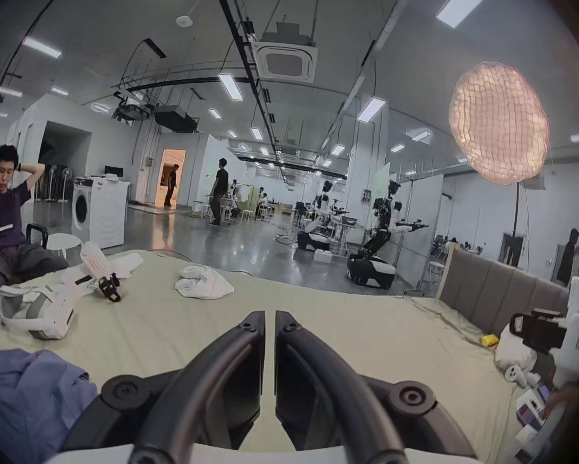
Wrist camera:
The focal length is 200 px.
Is the spot at pixel x=389, y=131 less than 400 centimeters from the camera?
1) Yes 2) No
2)

I want to know how far the spot at pixel x=341, y=302 is from the camera.
1) 89.5 centimeters 2) 46.7 centimeters
1)

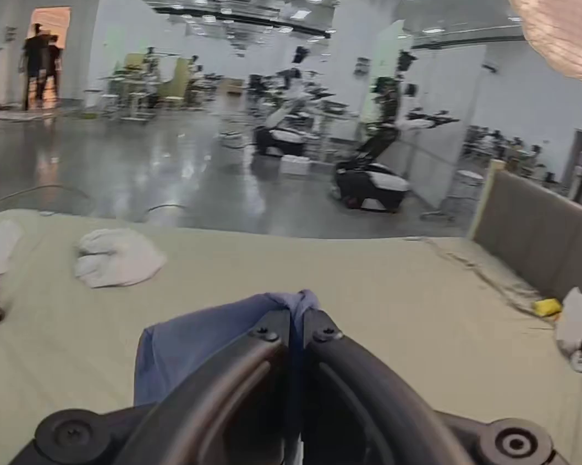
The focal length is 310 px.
Is the spot at pixel x=415, y=263 less than 260 centimeters from the camera?
1) Yes 2) No
1)

I want to know how far the spot at pixel x=211, y=157 is from the camera.
1) 166.1 centimeters 2) 366.0 centimeters 3) 111.9 centimeters 4) 246.5 centimeters
2)

